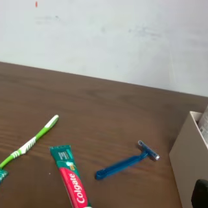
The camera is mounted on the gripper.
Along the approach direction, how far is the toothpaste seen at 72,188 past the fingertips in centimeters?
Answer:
12.7 centimetres
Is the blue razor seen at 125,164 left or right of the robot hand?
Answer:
right
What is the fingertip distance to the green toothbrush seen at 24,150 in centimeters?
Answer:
24.7 centimetres
